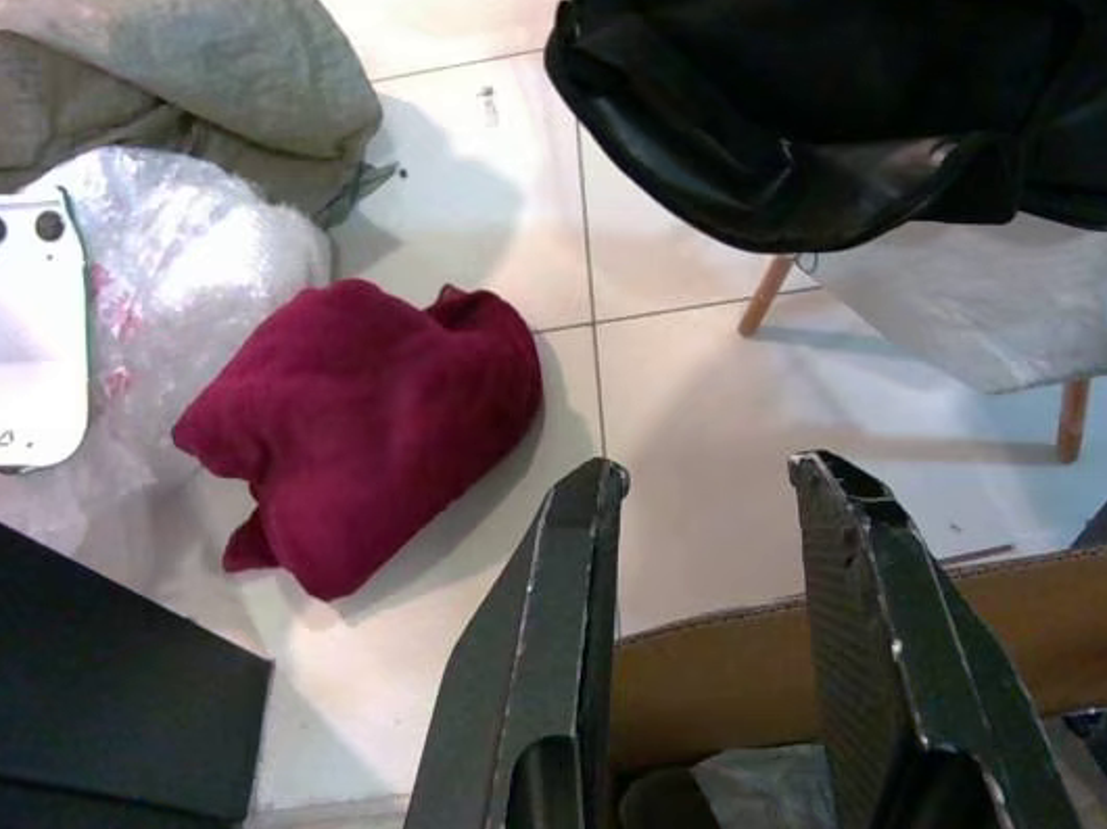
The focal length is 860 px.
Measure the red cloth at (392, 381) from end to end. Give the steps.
Actual size ≈ 33.9 cm
Endpoints: (259, 502), (490, 293)
Size in the image = √((490 - 259)² + (502 - 293)²) = 312 px
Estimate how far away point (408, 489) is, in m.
0.833
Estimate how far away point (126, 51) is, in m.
0.841
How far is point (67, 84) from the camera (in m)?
0.840
